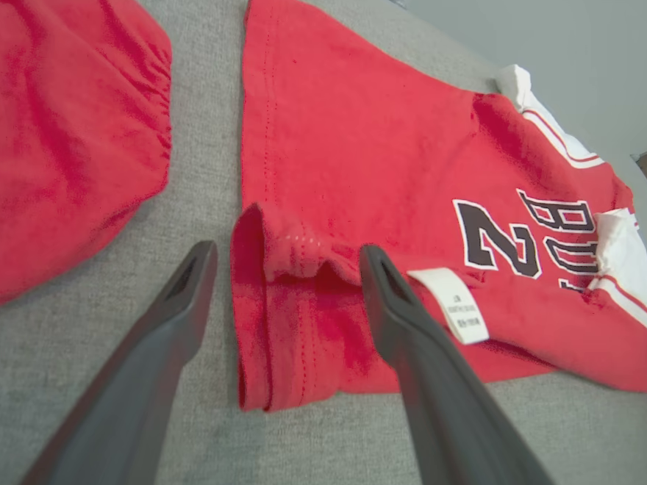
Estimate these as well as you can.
nearest pick (the garment at column 395, row 203, the point at column 223, row 89) = the point at column 223, row 89
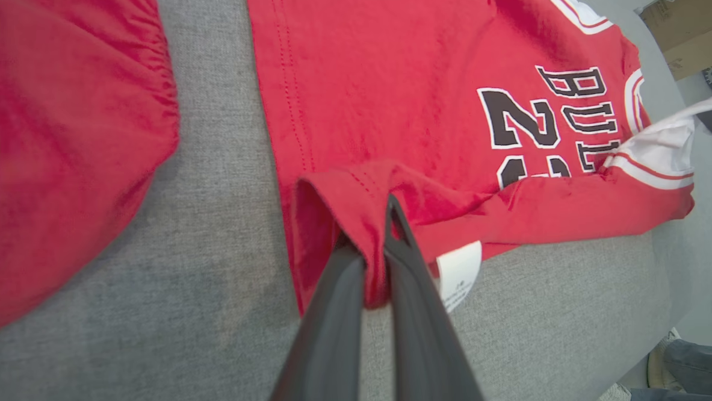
nearest pick (the point at column 499, row 317, the point at column 235, row 106) = the point at column 235, row 106
